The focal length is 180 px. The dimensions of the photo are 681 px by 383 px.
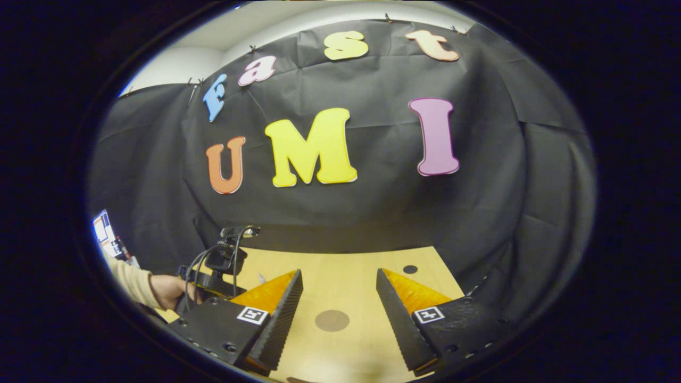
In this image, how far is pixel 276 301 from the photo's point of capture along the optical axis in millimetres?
88

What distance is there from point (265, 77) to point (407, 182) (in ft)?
2.776

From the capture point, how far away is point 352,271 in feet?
1.839

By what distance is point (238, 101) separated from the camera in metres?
0.611

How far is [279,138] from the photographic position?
61.4cm

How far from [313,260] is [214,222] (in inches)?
25.38

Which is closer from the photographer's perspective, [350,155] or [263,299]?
[263,299]

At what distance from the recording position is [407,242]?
0.631 metres

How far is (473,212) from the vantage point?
0.506m

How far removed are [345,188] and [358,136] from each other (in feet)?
0.702

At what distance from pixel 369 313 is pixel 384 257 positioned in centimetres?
29.3

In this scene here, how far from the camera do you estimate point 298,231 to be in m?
0.686

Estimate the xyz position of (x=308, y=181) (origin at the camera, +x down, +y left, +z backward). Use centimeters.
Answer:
(-6.5, 12.5, -63.0)

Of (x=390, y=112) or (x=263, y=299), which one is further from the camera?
(x=390, y=112)

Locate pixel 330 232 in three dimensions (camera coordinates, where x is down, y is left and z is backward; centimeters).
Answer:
(16.3, 4.4, -66.9)

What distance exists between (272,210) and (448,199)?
70.0 centimetres

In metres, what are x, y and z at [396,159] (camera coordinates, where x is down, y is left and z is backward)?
(-0.139, -0.181, -0.534)

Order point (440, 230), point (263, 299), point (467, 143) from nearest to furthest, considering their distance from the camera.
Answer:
point (263, 299)
point (467, 143)
point (440, 230)

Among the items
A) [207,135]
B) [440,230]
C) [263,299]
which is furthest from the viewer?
[207,135]

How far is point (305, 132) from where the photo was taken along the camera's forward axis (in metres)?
0.591

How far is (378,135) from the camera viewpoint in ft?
1.754

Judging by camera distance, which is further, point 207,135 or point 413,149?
point 207,135

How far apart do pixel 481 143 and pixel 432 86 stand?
0.300m
